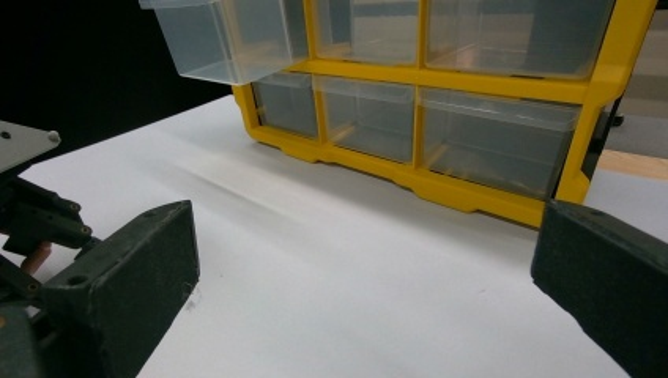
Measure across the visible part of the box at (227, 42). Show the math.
Physical size: about 13.7 cm
Endpoints: (167, 42), (304, 42)
Size in the image = 304 - 167 = 137 px
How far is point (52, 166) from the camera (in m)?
0.490
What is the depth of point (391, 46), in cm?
29.5
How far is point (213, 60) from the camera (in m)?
0.315
